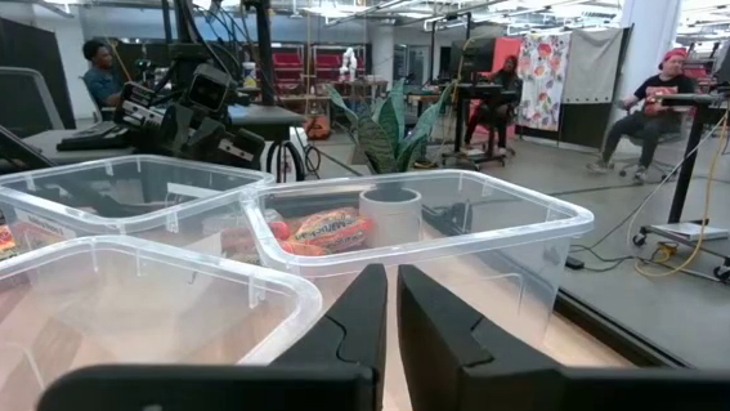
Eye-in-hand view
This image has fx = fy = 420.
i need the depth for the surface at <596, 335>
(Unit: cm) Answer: About 41.0 cm.
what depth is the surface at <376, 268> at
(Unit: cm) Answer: The depth is 10.3 cm.
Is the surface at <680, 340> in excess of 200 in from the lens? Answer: No
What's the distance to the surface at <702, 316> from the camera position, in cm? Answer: It's roughly 231.0 cm from the lens.
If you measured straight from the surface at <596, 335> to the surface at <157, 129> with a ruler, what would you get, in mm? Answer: They're about 559 mm apart.
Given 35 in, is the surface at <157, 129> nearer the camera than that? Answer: Yes
